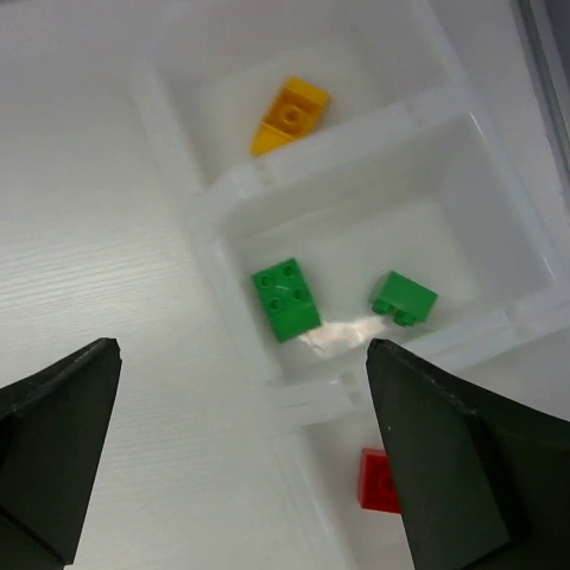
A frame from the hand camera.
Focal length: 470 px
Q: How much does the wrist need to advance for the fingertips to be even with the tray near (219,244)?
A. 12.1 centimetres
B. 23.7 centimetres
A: A.
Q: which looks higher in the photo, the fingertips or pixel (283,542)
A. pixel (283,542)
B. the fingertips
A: B.
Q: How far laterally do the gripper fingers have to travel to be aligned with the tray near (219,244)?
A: left by 1.4 centimetres
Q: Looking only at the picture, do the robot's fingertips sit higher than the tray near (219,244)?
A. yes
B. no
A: B.
